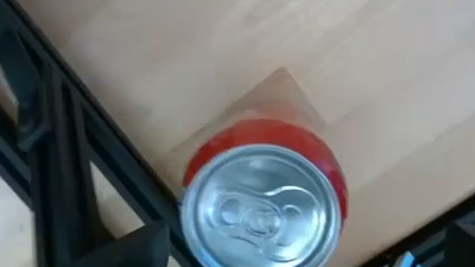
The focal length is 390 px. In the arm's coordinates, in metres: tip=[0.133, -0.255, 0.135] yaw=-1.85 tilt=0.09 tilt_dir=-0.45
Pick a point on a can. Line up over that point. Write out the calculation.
Can: at (265, 199)
Going straight down, the gripper lands at: (295, 208)
Offset right in the image ≈ -0.010 m
Offset up in the image ≈ 0.002 m
Image right, in the arm's axes = (cos(yaw), sin(yaw)) = (cos(-1.85), sin(-1.85)) = (-0.276, -0.961)
Image up, in the arm's axes = (-sin(yaw), cos(yaw)) = (0.961, -0.276)
Move = offset right × image right + offset up × image up = -0.010 × (-0.276, -0.961) + 0.002 × (0.961, -0.276) = (0.005, 0.009) m
Goal = tip + move = (0.133, -0.255) + (0.005, 0.009) = (0.138, -0.246) m
Distance to move = √(0.005² + 0.009²) = 0.010 m
Lined up before moving (within 0.02 m)? 0.010 < 0.02, so yes
